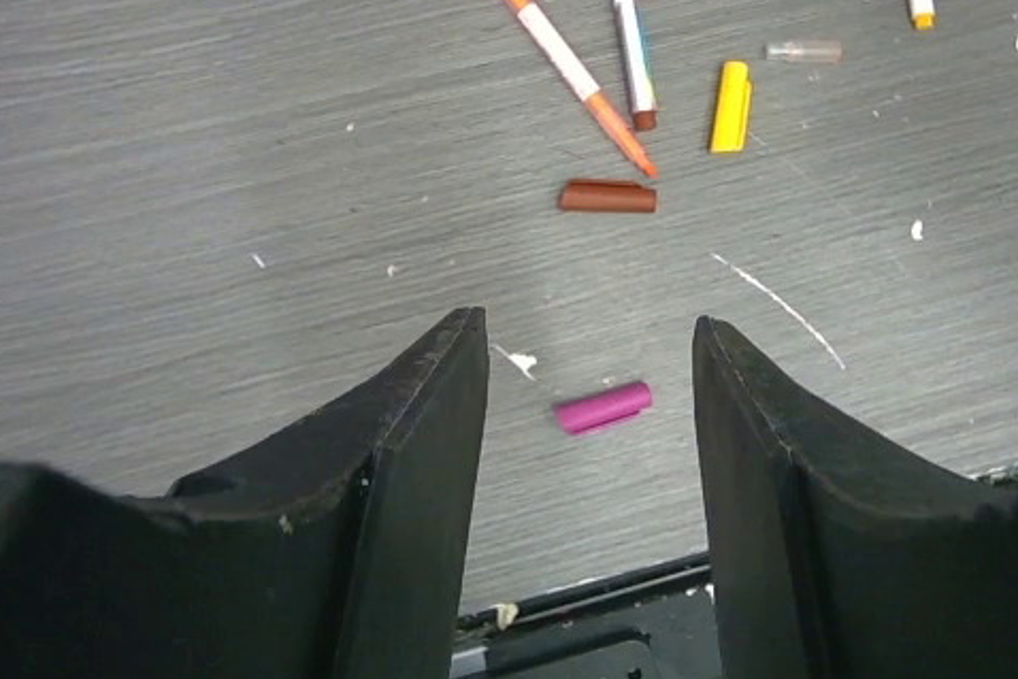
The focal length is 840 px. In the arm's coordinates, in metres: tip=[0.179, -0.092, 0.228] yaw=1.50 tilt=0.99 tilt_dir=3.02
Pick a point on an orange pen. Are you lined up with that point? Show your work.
Orange pen: at (559, 52)
Going straight down, the gripper lands at: (549, 321)
Gap right in the image: about 0.002 m
Gap up in the image: about 0.117 m
Image right, in the arm's axes = (cos(yaw), sin(yaw)) = (cos(1.50), sin(1.50)) = (0.071, 0.997)
Image up, in the arm's axes = (-sin(yaw), cos(yaw)) = (-0.997, 0.071)
Move = gap right * image right + gap up * image up = 0.002 * (0.071, 0.997) + 0.117 * (-0.997, 0.071) = (-0.117, 0.010) m
Target = tip + move = (0.179, -0.092) + (-0.117, 0.010) = (0.062, -0.082) m
Distance to move = sqrt((-0.117)^2 + 0.010^2) = 0.117 m
Lined up (within 0.02 m)? 0.117 >= 0.02, so no
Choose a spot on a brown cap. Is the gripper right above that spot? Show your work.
Brown cap: at (608, 199)
Going straight down, the gripper lands at: (549, 321)
Gap right in the image: about 0.024 m
Gap up in the image: about 0.053 m
Image right, in the arm's axes = (cos(yaw), sin(yaw)) = (cos(1.50), sin(1.50)) = (0.071, 0.997)
Image up, in the arm's axes = (-sin(yaw), cos(yaw)) = (-0.997, 0.071)
Move = gap right * image right + gap up * image up = 0.024 * (0.071, 0.997) + 0.053 * (-0.997, 0.071) = (-0.051, 0.028) m
Target = tip + move = (0.179, -0.092) + (-0.051, 0.028) = (0.128, -0.064) m
Distance to move = sqrt((-0.051)^2 + 0.028^2) = 0.058 m
Lined up (within 0.02 m)? 0.058 >= 0.02, so no
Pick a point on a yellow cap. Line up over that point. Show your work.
Yellow cap: at (729, 107)
Going straight down, the gripper lands at: (549, 321)
Gap right in the image: about 0.077 m
Gap up in the image: about 0.095 m
Image right, in the arm's axes = (cos(yaw), sin(yaw)) = (cos(1.50), sin(1.50)) = (0.071, 0.997)
Image up, in the arm's axes = (-sin(yaw), cos(yaw)) = (-0.997, 0.071)
Move = gap right * image right + gap up * image up = 0.077 * (0.071, 0.997) + 0.095 * (-0.997, 0.071) = (-0.089, 0.084) m
Target = tip + move = (0.179, -0.092) + (-0.089, 0.084) = (0.090, -0.008) m
Distance to move = sqrt((-0.089)^2 + 0.084^2) = 0.122 m
Already lined up (within 0.02 m)? 0.122 >= 0.02, so no
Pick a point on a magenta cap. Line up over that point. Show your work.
Magenta cap: at (603, 403)
Going straight down, the gripper lands at: (549, 321)
Gap right in the image: about 0.024 m
Gap up in the image: about -0.035 m
Image right, in the arm's axes = (cos(yaw), sin(yaw)) = (cos(1.50), sin(1.50)) = (0.071, 0.997)
Image up, in the arm's axes = (-sin(yaw), cos(yaw)) = (-0.997, 0.071)
Move = gap right * image right + gap up * image up = 0.024 * (0.071, 0.997) + (-0.035) * (-0.997, 0.071) = (0.037, 0.021) m
Target = tip + move = (0.179, -0.092) + (0.037, 0.021) = (0.216, -0.071) m
Distance to move = sqrt(0.037^2 + 0.021^2) = 0.043 m
Already lined up (within 0.02 m)? 0.043 >= 0.02, so no
